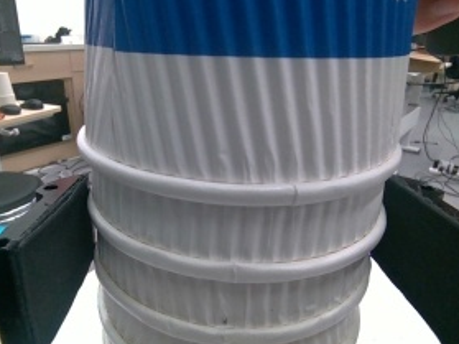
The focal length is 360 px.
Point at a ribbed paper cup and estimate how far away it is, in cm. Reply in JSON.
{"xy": [247, 83], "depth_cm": 5.5}
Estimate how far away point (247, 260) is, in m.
0.066
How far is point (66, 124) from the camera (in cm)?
271.0
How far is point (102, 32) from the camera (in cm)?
6.1
